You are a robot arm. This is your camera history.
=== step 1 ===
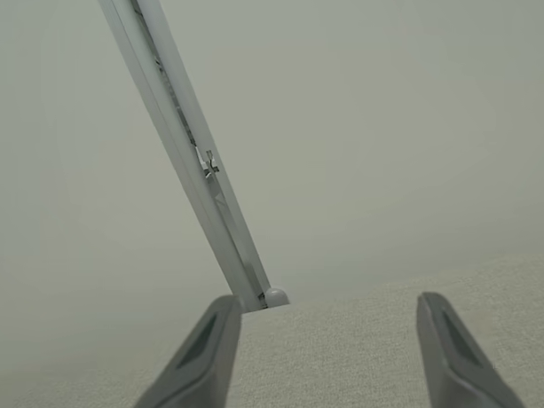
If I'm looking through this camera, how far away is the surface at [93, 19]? 66.2 centimetres.
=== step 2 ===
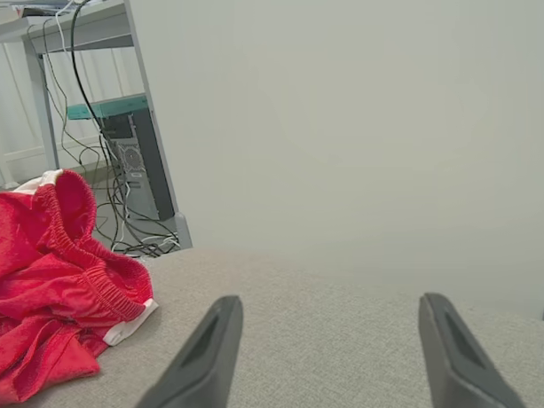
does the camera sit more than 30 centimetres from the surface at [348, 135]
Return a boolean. True
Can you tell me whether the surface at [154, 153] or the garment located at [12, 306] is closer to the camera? The garment located at [12, 306].
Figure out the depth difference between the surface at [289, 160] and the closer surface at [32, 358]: 53.5 centimetres.
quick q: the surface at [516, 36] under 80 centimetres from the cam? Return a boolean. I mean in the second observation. True
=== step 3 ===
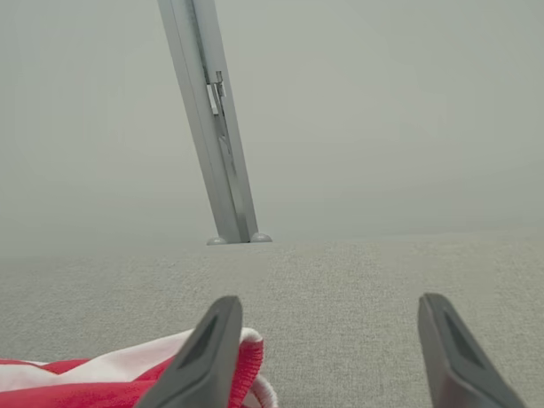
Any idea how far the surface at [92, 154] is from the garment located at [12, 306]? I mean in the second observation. 249.8 centimetres.
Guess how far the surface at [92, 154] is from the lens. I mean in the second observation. 271.8 centimetres.
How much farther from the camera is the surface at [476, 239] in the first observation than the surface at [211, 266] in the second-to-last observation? 11.4 centimetres.
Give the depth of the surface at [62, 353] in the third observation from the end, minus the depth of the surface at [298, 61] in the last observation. 25.3 centimetres.
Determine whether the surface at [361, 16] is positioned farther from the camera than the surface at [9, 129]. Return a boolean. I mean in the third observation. False
